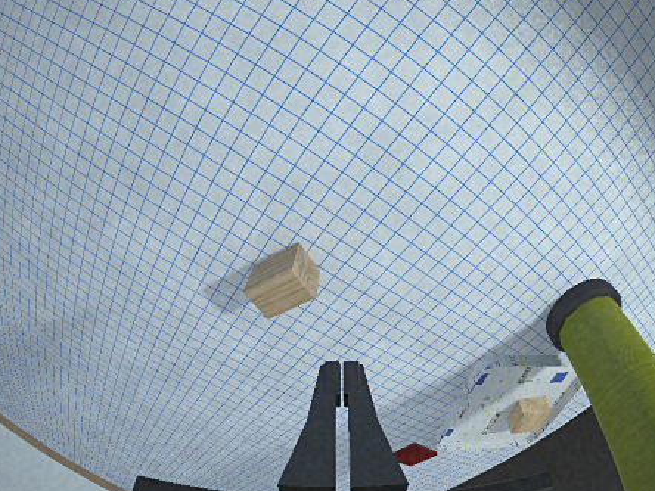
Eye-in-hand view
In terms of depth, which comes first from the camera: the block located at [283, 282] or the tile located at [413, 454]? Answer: The block
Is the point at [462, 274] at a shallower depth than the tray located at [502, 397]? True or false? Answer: True
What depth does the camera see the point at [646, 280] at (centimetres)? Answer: 28.9 centimetres
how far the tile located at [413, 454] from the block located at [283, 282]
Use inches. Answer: 14.7 inches
